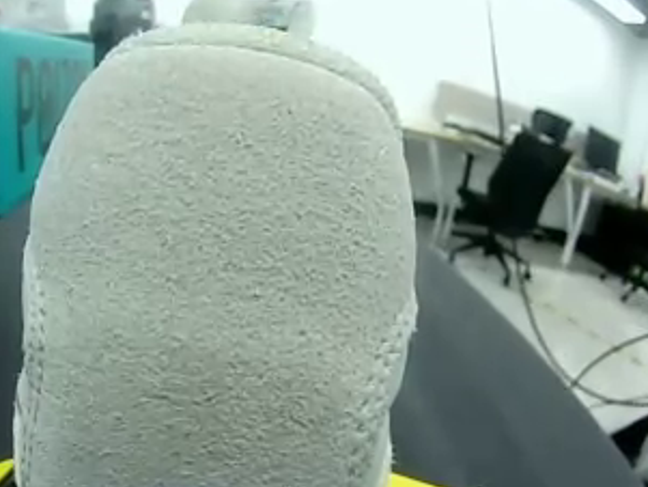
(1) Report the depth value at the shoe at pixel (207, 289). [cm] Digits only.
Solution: 5.8
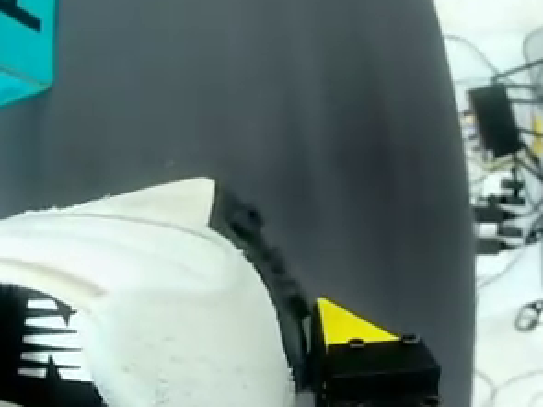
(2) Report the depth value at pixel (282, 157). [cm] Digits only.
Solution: 32.0
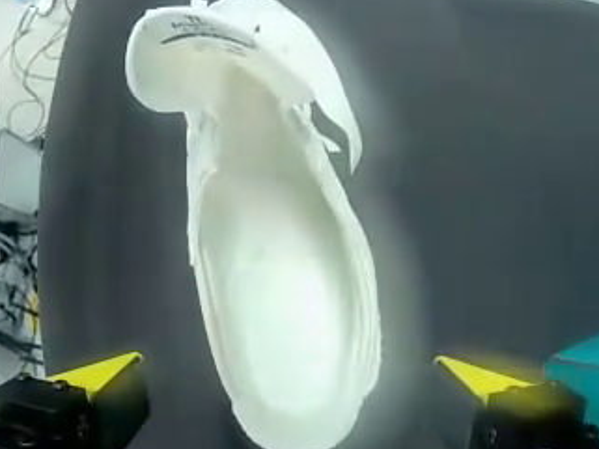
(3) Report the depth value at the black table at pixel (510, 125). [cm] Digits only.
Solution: 27.0
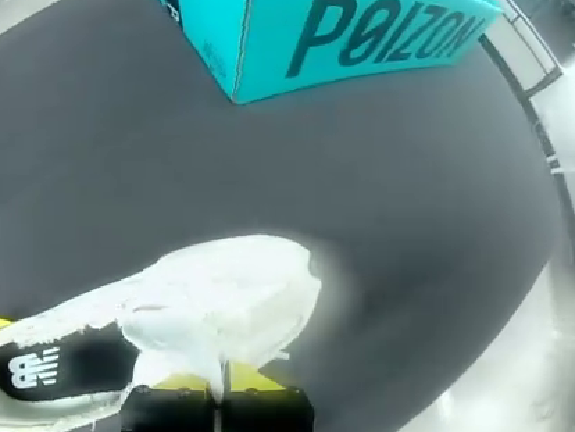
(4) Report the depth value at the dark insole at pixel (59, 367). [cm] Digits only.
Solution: 14.3
